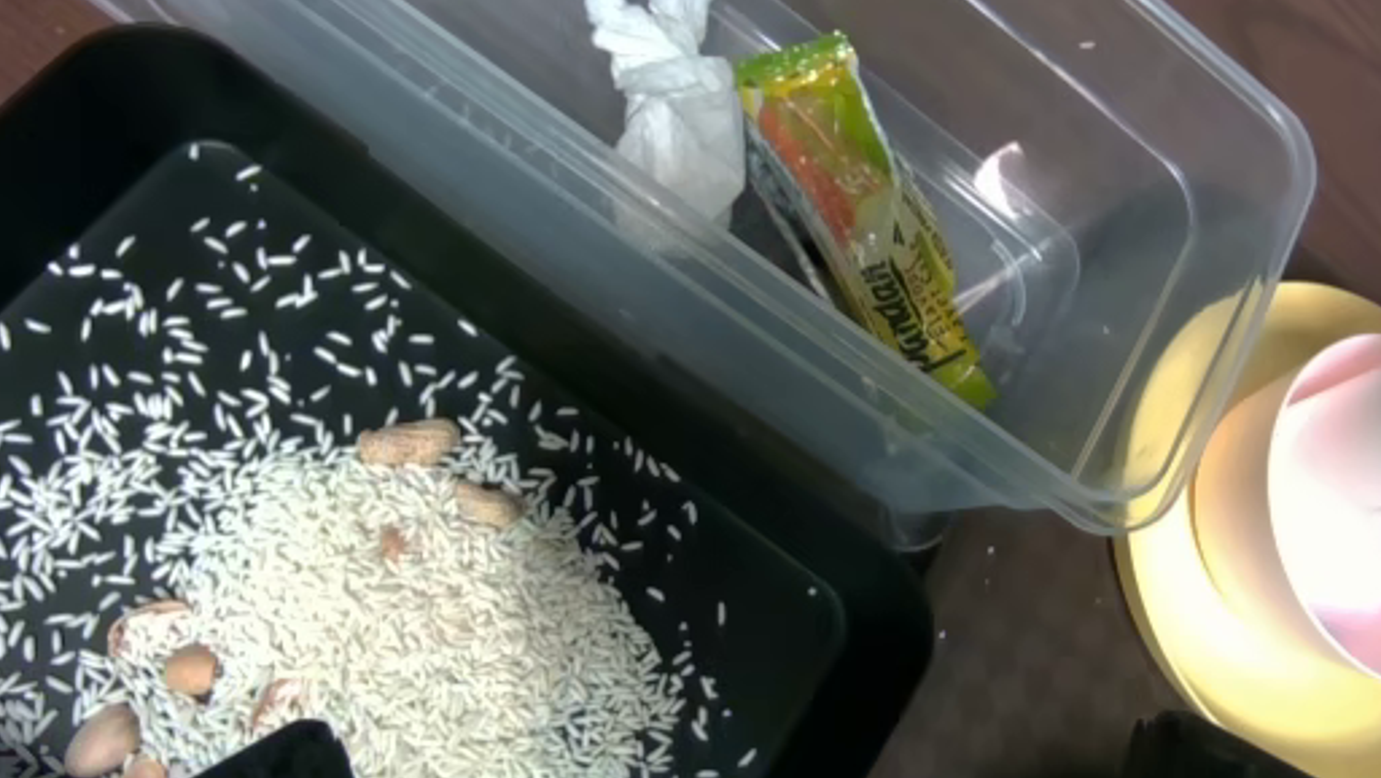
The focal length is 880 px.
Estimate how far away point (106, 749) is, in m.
0.22
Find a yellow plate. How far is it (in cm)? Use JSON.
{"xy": [1363, 733], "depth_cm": 31.4}
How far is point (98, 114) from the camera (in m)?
0.22
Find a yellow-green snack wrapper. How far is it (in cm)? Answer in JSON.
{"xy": [849, 195], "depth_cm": 27.9}
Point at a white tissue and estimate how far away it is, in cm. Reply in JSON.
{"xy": [682, 141], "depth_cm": 25.5}
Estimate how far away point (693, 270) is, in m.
0.19
